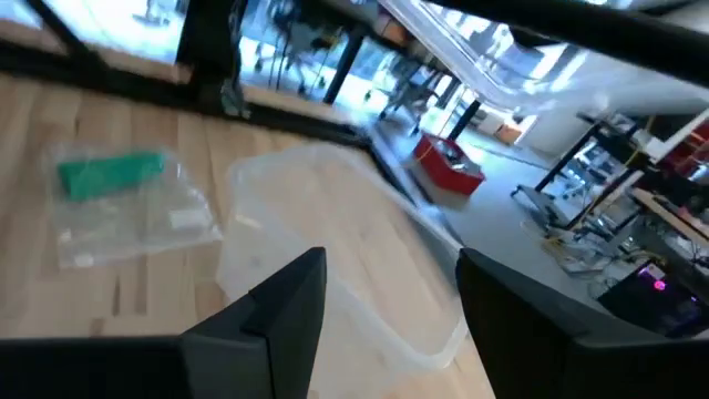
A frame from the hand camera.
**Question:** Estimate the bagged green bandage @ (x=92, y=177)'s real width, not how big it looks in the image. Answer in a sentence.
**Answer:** A grasp on the bagged green bandage @ (x=92, y=177) requires a jaw opening of about 4.2 cm.

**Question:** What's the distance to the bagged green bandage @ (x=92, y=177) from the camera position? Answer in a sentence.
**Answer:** The distance between the lens and the bagged green bandage @ (x=92, y=177) is 40.5 cm.

